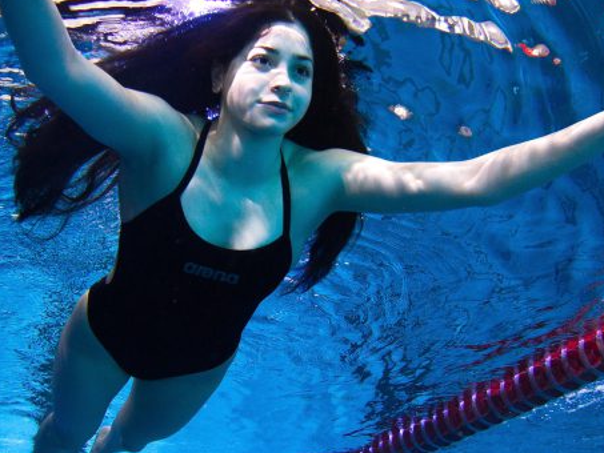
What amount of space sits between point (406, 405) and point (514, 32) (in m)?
6.10

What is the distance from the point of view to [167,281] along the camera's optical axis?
297cm

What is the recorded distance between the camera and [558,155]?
2.67 meters

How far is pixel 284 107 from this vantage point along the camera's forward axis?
2806mm

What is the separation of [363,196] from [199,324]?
2.95 feet

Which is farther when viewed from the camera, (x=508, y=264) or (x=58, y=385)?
(x=508, y=264)

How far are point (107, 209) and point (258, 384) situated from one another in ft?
13.0

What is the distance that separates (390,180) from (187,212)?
87cm

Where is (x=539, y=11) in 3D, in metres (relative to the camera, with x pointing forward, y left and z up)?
(3.67, -1.19, 1.08)

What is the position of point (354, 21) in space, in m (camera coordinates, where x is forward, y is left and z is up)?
(3.78, -0.27, 1.07)

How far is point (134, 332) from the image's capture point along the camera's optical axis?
3.26 m

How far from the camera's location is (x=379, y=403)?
9019 millimetres

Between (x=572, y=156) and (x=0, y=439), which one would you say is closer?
(x=572, y=156)

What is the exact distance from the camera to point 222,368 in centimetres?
371

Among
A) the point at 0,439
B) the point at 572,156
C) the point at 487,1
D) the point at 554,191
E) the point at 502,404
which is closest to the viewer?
the point at 572,156

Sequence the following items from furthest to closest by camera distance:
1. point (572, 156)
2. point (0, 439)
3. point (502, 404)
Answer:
point (0, 439), point (502, 404), point (572, 156)

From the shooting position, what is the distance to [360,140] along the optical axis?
361cm

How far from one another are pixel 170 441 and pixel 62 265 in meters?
4.73

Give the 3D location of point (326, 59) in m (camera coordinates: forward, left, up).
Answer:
(3.39, -0.11, 0.78)

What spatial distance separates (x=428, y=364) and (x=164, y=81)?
534 centimetres

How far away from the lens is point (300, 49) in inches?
116

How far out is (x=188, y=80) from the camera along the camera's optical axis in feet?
11.3

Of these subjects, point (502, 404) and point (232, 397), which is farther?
point (232, 397)
